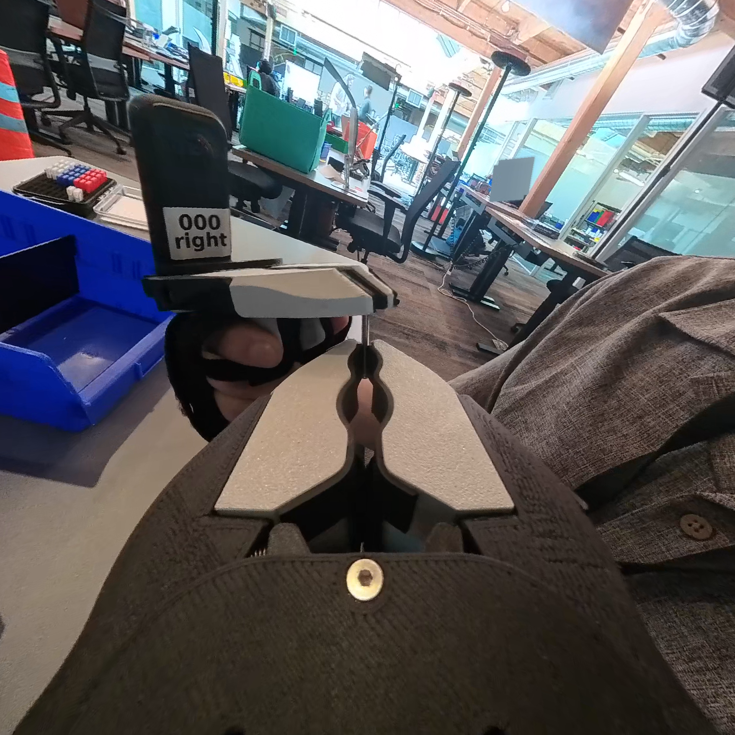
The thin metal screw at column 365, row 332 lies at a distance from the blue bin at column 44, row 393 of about 0.265 meters.
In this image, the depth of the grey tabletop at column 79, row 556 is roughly 0.217 meters.
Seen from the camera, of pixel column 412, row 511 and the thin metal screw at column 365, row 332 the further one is the thin metal screw at column 365, row 332.
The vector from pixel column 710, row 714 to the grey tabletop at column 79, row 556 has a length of 0.354 meters.
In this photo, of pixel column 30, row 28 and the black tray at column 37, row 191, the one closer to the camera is the black tray at column 37, row 191.
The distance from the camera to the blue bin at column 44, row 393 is 0.238 meters.
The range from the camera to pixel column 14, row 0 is 1.704 meters.
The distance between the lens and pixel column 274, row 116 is 1.610 meters.
